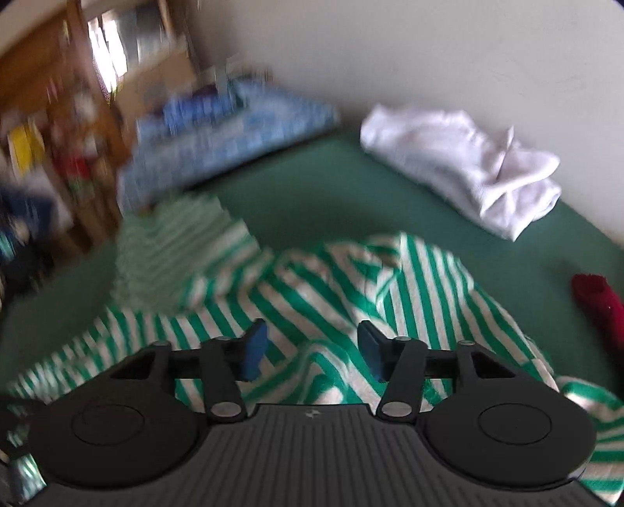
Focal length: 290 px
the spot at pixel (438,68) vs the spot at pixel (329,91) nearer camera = spot at pixel (438,68)
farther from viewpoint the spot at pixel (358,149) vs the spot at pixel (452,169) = spot at pixel (358,149)
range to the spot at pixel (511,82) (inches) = 10.1
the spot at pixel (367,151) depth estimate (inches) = 15.3
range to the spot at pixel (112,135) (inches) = 72.9
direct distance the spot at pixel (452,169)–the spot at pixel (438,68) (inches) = 8.3
